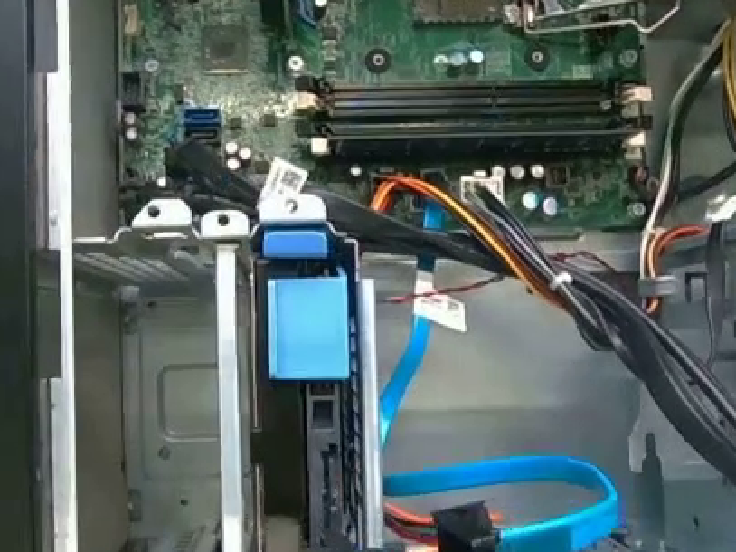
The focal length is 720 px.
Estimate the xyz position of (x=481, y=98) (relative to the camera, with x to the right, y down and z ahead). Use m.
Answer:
(0.048, -0.076, 0.316)

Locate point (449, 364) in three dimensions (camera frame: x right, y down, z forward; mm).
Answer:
(38, 42, 345)

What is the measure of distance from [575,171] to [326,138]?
0.116 m

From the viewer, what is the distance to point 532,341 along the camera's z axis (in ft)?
1.160

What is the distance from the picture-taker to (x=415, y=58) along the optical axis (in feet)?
1.089

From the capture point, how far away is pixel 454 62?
33.3 cm

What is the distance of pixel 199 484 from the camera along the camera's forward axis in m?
0.317

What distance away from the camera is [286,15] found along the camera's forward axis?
1.076ft

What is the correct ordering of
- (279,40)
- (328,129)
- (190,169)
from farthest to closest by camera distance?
1. (279,40)
2. (328,129)
3. (190,169)

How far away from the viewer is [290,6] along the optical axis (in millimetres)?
329

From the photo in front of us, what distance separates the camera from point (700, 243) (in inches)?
11.82

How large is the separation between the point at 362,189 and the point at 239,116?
0.065m

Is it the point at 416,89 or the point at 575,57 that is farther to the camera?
the point at 575,57

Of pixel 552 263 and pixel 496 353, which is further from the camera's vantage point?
pixel 496 353

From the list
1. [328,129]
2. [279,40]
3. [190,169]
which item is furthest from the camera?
[279,40]

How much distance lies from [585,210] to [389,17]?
126 mm

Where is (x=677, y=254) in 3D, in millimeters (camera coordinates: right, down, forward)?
(131, -9, 317)

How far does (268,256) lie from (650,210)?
9.01 inches

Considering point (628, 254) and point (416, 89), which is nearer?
point (416, 89)

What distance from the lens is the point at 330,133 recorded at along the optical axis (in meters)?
0.310

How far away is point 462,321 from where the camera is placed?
0.288 metres

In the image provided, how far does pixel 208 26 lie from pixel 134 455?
0.655 ft

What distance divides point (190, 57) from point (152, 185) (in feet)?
0.207
